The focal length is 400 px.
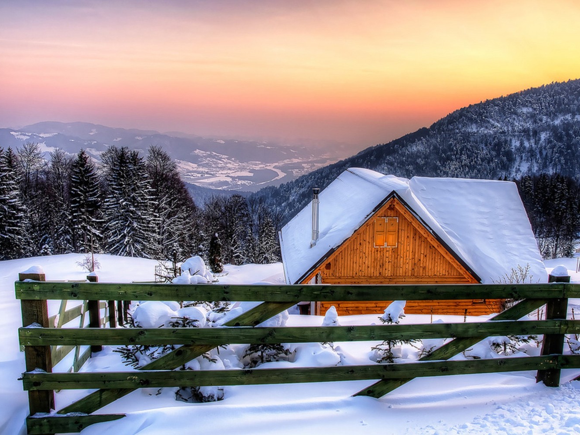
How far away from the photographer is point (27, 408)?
4077 mm

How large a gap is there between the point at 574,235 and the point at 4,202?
90.1 meters

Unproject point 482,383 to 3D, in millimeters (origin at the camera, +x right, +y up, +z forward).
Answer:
(2258, -1953, 4562)

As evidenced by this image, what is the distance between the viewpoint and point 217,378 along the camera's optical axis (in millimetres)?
3951

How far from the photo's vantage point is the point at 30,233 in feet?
148

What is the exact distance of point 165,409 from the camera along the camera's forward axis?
3.90m

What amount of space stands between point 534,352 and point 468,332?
6.06 feet

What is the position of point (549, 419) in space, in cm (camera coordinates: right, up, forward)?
(251, -196, 374)

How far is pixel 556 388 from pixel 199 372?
12.9 ft

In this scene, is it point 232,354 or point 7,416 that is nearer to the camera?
point 7,416

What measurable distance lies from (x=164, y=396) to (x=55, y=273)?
26295 mm

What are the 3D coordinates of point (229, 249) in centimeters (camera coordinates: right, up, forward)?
(-731, -383, 4870)

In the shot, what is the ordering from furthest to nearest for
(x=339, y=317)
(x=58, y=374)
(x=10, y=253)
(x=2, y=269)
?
1. (x=10, y=253)
2. (x=2, y=269)
3. (x=339, y=317)
4. (x=58, y=374)

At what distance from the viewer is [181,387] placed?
421 centimetres

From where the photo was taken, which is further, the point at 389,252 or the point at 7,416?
the point at 389,252

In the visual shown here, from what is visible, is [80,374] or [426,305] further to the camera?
[426,305]

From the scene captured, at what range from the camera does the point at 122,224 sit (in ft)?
133

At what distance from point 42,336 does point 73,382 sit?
507 millimetres

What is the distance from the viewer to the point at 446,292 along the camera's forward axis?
161 inches

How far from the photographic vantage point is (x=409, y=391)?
4.43 meters

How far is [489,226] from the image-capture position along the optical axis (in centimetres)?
1768

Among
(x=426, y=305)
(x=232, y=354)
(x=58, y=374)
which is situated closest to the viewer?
(x=58, y=374)

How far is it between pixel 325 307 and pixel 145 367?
11.8 meters
